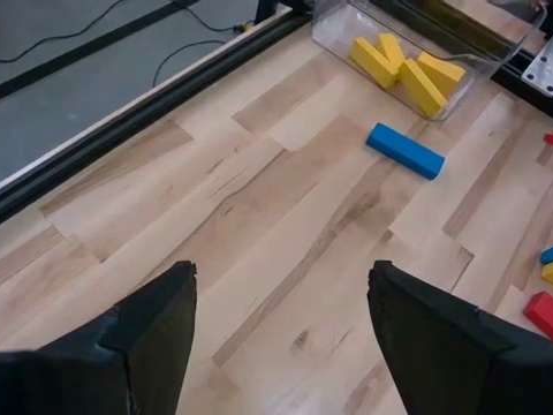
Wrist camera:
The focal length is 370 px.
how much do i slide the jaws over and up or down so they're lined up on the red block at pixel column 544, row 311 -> Right 27.8 centimetres, down 16.1 centimetres
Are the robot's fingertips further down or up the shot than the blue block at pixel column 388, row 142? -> Down
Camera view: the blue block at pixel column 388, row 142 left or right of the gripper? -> Right
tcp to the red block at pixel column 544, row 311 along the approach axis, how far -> 21.2 centimetres
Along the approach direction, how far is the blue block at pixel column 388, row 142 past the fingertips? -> 34.5 centimetres
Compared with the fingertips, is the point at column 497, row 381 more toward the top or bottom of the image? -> Bottom
